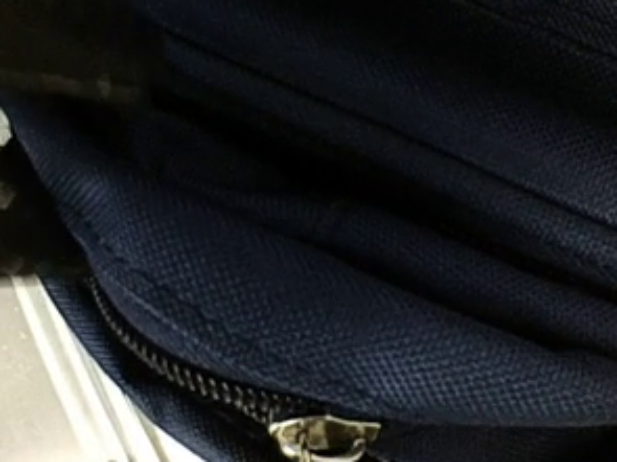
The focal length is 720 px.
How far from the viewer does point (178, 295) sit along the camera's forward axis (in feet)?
0.31

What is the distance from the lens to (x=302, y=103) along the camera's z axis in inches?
4.02

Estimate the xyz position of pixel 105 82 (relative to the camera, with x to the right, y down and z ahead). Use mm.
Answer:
(-27, -19, 91)

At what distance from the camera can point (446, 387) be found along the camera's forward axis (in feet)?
0.28

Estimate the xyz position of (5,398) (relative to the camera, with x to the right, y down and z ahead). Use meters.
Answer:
(-0.154, 0.089, 0.344)

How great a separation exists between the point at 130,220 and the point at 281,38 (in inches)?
1.34

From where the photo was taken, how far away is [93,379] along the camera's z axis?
30.6 cm

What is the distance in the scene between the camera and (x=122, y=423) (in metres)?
0.30

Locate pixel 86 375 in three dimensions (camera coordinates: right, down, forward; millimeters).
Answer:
(-97, 65, 306)

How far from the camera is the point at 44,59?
8.4 cm

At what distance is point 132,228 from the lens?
9.4 centimetres

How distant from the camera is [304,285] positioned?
0.09 metres

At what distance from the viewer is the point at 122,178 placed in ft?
0.31
